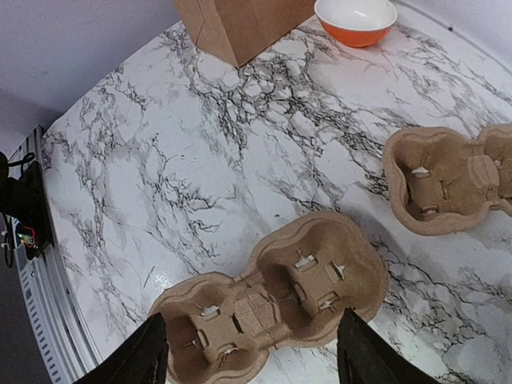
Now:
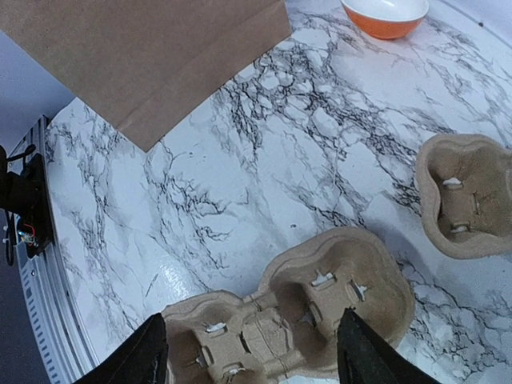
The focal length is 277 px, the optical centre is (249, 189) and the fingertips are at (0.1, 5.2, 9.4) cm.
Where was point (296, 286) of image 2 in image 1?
[281, 268]
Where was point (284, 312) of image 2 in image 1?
[271, 289]
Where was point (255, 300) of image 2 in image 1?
[244, 279]
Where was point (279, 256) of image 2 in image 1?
[264, 238]
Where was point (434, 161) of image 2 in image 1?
[400, 152]
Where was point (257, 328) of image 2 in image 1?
[247, 302]
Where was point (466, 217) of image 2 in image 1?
[435, 201]
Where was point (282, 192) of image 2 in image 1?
[265, 186]
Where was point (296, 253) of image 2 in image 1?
[279, 235]
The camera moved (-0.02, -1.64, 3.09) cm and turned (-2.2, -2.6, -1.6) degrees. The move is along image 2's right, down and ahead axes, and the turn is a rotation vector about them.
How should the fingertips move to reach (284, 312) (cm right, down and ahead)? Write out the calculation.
In image 1: (271, 289)
Lens distortion: too large to triangulate
Depth ≈ 19.2 cm
Right of the camera ≈ 2.6 cm
Down from the camera ≈ 9.2 cm
Offset = (right, down, depth) − fingertips = (2.6, 9.2, 19.2) − (0.1, 5.2, 9.4) = (2.5, 4.0, 9.8) cm
If I closed now, would that point be between the fingertips? no
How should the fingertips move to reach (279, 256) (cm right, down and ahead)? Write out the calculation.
In image 1: (264, 238)
Lens distortion: small
With the camera's turn undone = (264, 238) rotated by (2.2, 2.6, 1.6) degrees = (275, 228)
Parallax in y = 228 − 256 = -28 px
Pixels from centre = 228 − 189 = 39 px
Depth = (focal length × move down − pixels from centre × move ahead) / parallax = (277 × (-1.64) − 39 × 3.09) / (-28) = (-454.28 − 120.51) / (-28) = -574.79 / (-28) = 20.5 cm
Right of the camera ≈ 2.3 cm
Down from the camera ≈ 5.1 cm
Offset = (right, down, depth) − fingertips = (2.3, 5.1, 20.5) − (0.1, 5.2, 9.4) = (2.2, -0.1, 11.1) cm
If I closed now, would that point be between the fingertips? no
